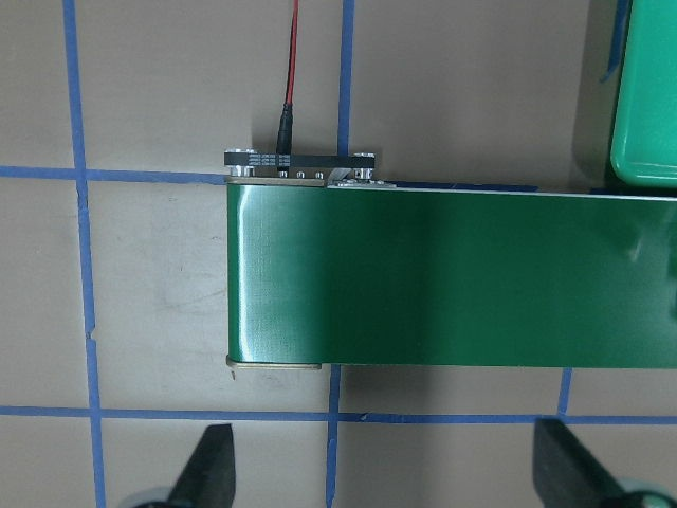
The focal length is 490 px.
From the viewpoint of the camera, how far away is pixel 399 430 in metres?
0.518

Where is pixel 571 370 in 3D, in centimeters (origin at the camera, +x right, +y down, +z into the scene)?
(24.0, 12.0, 51.1)

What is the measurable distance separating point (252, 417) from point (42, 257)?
257 mm

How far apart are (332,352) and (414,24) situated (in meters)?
0.298

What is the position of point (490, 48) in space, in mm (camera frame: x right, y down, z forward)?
(135, -188, 444)

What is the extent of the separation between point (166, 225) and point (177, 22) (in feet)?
0.593

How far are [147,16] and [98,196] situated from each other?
0.546 ft

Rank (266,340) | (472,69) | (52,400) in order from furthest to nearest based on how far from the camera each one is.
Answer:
1. (52,400)
2. (472,69)
3. (266,340)

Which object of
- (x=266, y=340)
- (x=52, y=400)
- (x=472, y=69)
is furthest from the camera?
(x=52, y=400)

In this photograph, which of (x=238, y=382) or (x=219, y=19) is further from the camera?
(x=238, y=382)

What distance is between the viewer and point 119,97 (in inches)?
17.31

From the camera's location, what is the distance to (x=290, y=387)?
503 mm

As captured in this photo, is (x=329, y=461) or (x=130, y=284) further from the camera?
(x=329, y=461)

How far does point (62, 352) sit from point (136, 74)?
10.99 inches

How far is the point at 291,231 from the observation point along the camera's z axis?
1.306 ft

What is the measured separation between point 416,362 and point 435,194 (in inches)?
5.67

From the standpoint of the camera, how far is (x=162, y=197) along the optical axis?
0.459 m

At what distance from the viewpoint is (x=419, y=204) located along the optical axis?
39.9 centimetres

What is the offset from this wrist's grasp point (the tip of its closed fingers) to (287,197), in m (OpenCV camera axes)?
(-0.056, -0.104, 0.232)

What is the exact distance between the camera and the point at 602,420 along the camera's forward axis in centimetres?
52.5

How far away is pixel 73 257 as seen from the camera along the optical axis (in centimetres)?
46.8

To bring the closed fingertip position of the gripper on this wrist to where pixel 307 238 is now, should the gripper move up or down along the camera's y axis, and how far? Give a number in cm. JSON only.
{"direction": "up", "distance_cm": 7.2}

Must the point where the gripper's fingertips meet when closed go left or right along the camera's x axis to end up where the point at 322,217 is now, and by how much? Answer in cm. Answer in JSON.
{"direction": "left", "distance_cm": 2.8}

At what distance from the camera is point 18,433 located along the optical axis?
502mm

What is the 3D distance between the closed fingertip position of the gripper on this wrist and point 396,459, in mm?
401

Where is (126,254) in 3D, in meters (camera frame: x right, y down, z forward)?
(-0.205, -0.001, 0.469)

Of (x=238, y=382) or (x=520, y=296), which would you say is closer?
(x=520, y=296)
